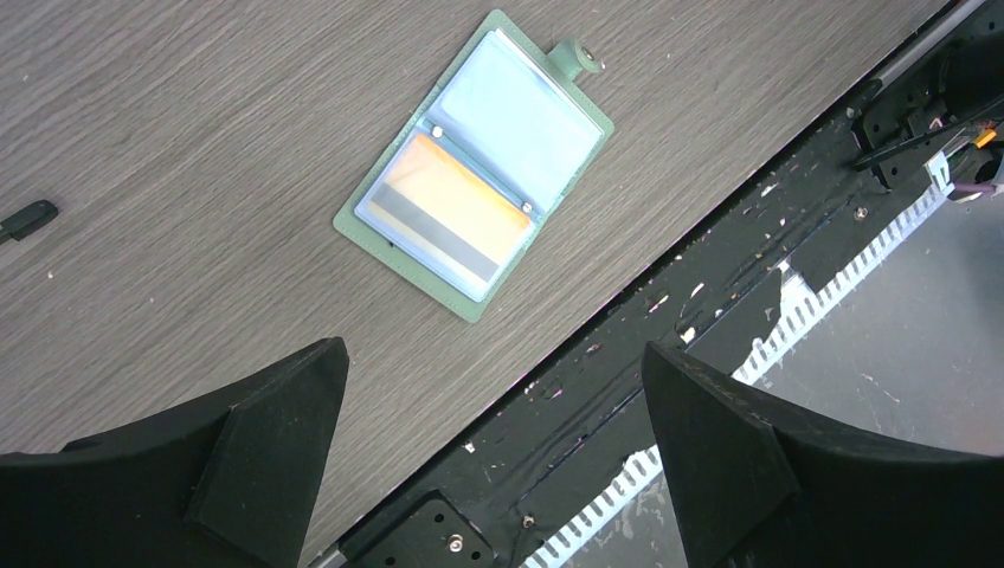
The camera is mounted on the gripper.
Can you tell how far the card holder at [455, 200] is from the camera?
30.4 cm
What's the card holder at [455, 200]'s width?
10.2 cm
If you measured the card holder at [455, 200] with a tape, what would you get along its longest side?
17.5 cm
